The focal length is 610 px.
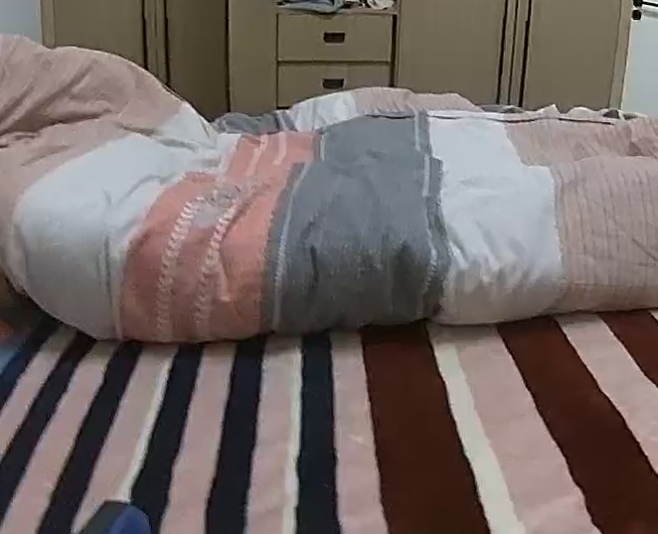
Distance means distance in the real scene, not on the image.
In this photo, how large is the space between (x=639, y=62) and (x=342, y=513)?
9.199ft

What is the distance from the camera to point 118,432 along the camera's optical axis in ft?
1.738

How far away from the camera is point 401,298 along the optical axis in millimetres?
642

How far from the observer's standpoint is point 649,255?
67.2 cm

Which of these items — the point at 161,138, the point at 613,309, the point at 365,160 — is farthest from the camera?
the point at 161,138

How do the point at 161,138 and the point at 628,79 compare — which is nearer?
the point at 161,138

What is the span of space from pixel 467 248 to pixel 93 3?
6.300 ft

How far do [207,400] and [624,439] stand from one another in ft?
1.284

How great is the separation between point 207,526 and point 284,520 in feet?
0.196

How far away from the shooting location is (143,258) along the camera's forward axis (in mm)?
617

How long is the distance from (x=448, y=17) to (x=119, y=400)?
1.860 metres

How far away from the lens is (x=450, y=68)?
208.2 cm

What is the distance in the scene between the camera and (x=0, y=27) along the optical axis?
5.573ft

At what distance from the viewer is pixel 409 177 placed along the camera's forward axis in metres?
0.729

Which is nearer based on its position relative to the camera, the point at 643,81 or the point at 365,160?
the point at 365,160

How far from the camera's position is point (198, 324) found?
64.1 centimetres

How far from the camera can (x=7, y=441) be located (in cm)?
50.8

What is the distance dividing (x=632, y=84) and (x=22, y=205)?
2754 mm

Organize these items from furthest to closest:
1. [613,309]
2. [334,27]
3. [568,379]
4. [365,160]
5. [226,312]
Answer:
[334,27] > [365,160] > [613,309] > [226,312] > [568,379]

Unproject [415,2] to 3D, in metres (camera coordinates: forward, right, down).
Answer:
(1.986, 0.279, -0.936)

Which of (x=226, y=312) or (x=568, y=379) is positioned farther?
(x=226, y=312)

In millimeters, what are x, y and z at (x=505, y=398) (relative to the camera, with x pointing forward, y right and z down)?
(547, 165, 123)

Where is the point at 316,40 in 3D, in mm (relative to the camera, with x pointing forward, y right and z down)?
(2074, -60, -810)
